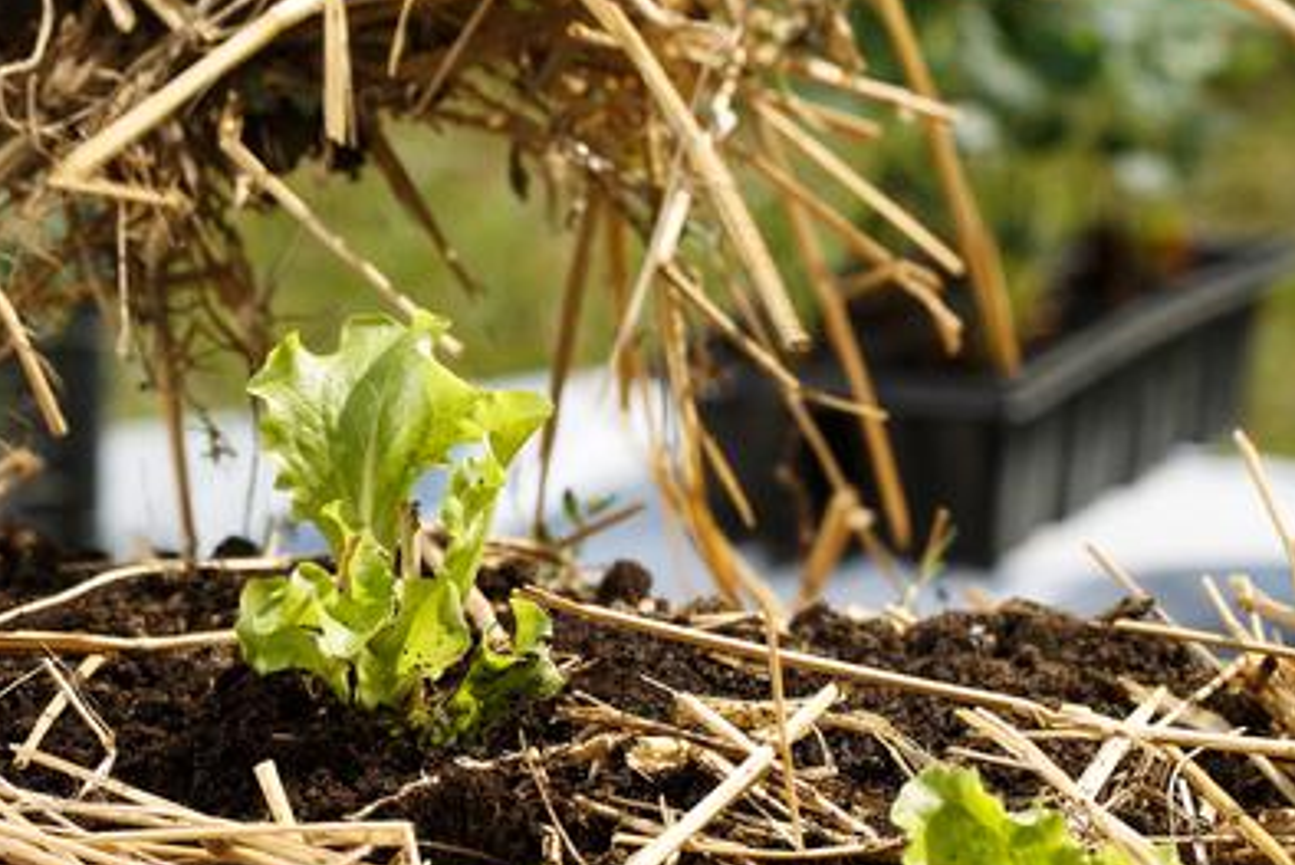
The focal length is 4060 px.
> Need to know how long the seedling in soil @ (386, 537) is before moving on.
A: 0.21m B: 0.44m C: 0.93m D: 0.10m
D: 0.10m
